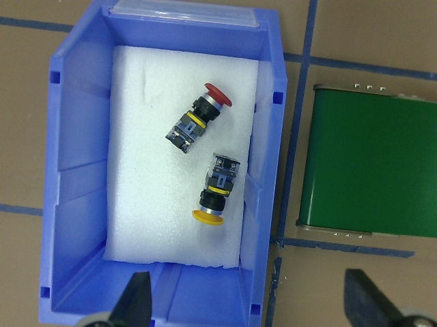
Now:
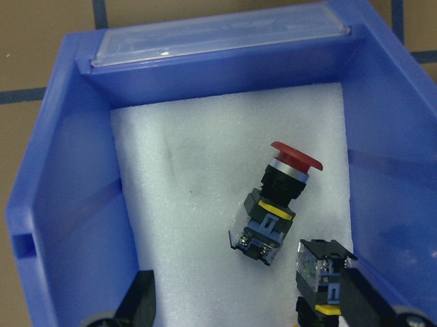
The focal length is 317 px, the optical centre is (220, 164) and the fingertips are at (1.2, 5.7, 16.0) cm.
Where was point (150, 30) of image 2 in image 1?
[152, 1]
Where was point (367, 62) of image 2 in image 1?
[265, 45]
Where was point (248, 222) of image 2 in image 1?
[178, 124]
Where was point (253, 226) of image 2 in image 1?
[181, 127]
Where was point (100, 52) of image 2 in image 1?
[116, 5]
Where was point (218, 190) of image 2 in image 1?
[169, 109]
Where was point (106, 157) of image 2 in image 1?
[105, 71]
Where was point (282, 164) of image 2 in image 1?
[208, 96]
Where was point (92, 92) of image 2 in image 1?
[106, 30]
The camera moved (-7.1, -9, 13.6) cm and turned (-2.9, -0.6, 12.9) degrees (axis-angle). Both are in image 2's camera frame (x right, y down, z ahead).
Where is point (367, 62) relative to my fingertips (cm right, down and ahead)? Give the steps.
In image 1: (265, 45)
Lens distortion: small
Corrected for the turn = (265, 45) rotated by (2.9, 0.6, -12.9) degrees = (239, 19)
Parallax in x = 239 - 367 = -128 px
Pixels from centre = 239 - 220 = 19 px
Depth = (focal length · move right - pixels from centre · move ahead) / parallax = (317 · (-7.1) - 19 · 13.6) / (-128) = (-2250.7 - 258.4) / (-128) = -2509.1 / (-128) = 19.6 cm
Right of the camera = (x - centre x) · depth / focal length = (367 - 220) · 19.6 / 317 = 9.1 cm
Down from the camera = (y - centre y) · depth / focal length = (62 - 164) · 19.6 / 317 = -6.3 cm
From the fingertips = (right, down, depth) - fingertips = (9.1, -6.3, 19.6) - (1.2, 5.7, 16.0) = (7.9, -12.0, 3.6) cm
Between the fingers? no
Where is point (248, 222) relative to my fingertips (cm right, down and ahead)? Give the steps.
In image 1: (178, 124)
Lens distortion: small
Corrected for the turn = (178, 124) rotated by (2.9, 0.6, -12.9) degrees = (171, 118)
Parallax in y = 118 - 222 = -104 px
Pixels from centre = 118 - 164 = -46 px
Depth = (focal length · move down - pixels from centre · move ahead) / parallax = (317 · (-9) - (-46) · 13.6) / (-104) = (-2853 - (-625.6)) / (-104) = -2227.4 / (-104) = 21.4 cm
Right of the camera = (x - centre x) · depth / focal length = (248 - 220) · 21.4 / 317 = 1.9 cm
Down from the camera = (y - centre y) · depth / focal length = (222 - 164) · 21.4 / 317 = 3.9 cm
From the fingertips = (right, down, depth) - fingertips = (1.9, 3.9, 21.4) - (1.2, 5.7, 16.0) = (0.7, -1.8, 5.4) cm
Between the fingers? no
